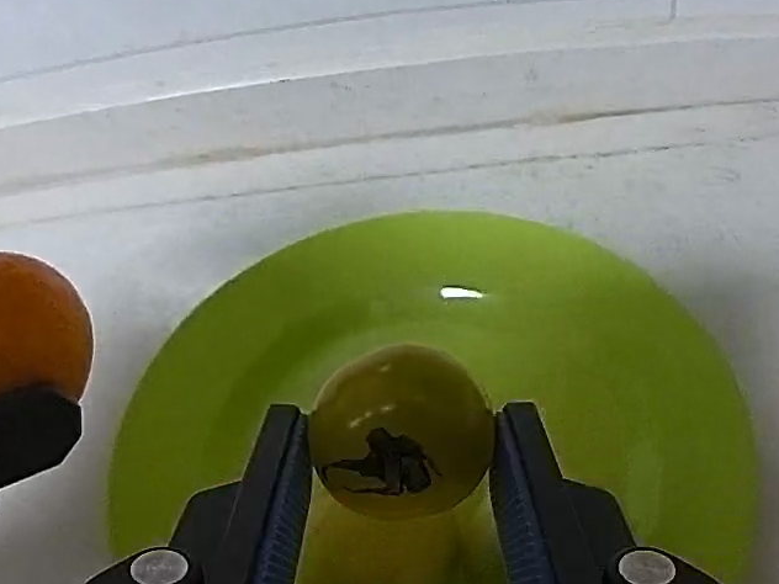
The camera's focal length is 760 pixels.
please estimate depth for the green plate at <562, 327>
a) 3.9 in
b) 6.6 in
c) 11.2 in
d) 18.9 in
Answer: c
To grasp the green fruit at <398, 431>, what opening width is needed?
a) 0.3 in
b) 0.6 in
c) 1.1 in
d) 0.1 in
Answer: c
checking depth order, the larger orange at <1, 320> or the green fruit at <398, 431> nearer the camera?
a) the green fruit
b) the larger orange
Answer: a
